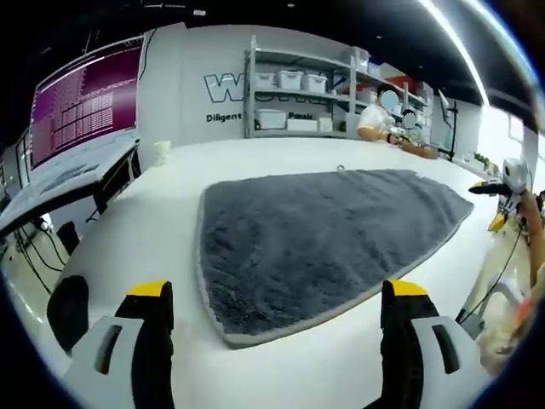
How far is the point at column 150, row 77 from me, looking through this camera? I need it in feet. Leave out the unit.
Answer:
5.2
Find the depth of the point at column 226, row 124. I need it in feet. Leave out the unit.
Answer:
8.1
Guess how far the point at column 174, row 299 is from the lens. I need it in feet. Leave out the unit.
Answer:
0.4
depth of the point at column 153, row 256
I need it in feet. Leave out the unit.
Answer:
0.6
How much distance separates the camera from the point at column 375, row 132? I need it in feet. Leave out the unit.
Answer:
4.4
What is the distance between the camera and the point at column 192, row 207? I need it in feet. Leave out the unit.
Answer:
1.0
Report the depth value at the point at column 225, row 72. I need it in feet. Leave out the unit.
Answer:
6.8
